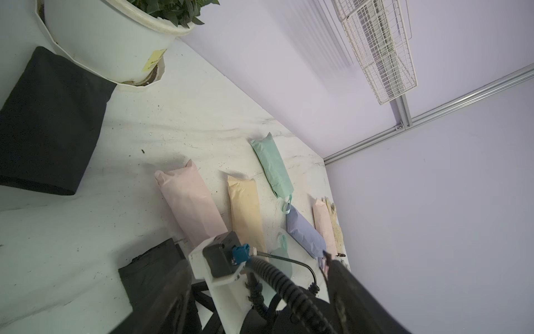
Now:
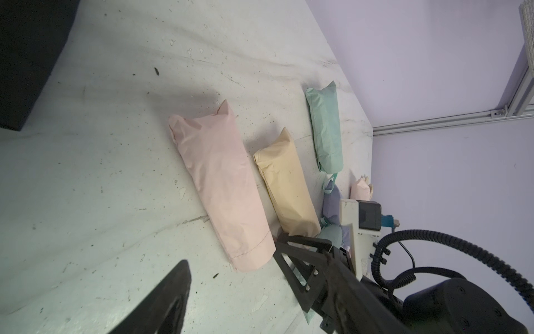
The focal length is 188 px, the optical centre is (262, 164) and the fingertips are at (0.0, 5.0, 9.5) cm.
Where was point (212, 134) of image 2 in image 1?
[181, 178]
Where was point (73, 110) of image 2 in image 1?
[98, 181]
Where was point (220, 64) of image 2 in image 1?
[182, 139]
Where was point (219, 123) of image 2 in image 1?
[186, 171]
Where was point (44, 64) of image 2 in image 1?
[86, 159]
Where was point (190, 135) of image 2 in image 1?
[167, 180]
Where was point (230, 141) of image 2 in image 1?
[194, 181]
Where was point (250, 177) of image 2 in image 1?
[211, 203]
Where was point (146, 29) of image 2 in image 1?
[135, 130]
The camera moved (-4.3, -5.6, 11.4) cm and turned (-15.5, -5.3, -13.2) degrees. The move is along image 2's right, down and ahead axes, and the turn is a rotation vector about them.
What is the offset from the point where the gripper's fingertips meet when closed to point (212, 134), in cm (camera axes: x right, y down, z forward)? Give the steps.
Match in image 1: (181, 178)
Lens distortion: small, but non-square pixels can throw off triangulation
Depth by eye: about 17.3 cm
Right of the camera: about -4.7 cm
Down from the camera: about -2.6 cm
From the fingertips = (right, down, depth) - fingertips = (-4.7, -2.6, 17.3) - (0.0, 5.0, 9.5) = (-4.7, -7.6, 7.8) cm
Between the fingers? no
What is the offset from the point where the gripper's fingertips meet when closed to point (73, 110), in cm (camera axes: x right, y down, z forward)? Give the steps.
Match in image 1: (98, 181)
Lens distortion: small
With the camera's turn undone = (98, 181) rotated by (15.5, 5.3, 13.2) degrees = (127, 96)
Parallax in x = 127 - 73 = 54 px
Pixels from centre = 127 - 262 = -135 px
Depth = (focal length * move right - pixels from centre * move ahead) / parallax = (188 * (-4.3) - (-135) * 11.4) / 54 = (-808.4 - (-1539)) / 54 = 730.6 / 54 = 13.5 cm
Right of the camera: about -13.6 cm
Down from the camera: about -3.7 cm
From the fingertips = (right, down, depth) - fingertips = (-13.6, -3.7, 13.5) - (0.0, 5.0, 9.5) = (-13.6, -8.7, 4.0) cm
Between the fingers? no
